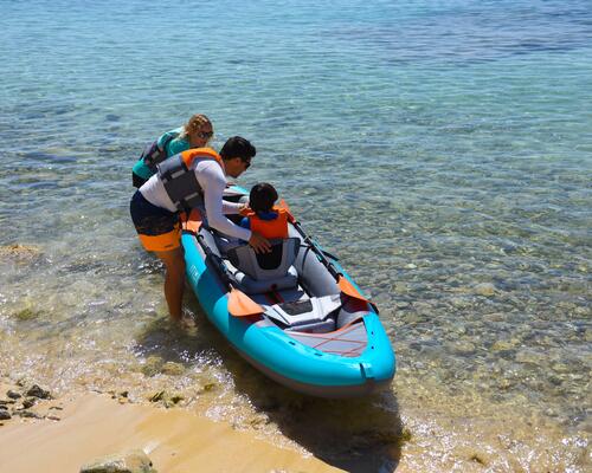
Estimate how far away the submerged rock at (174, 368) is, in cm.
571.9
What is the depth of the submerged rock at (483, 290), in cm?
710.2
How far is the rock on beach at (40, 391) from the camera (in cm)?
518.8
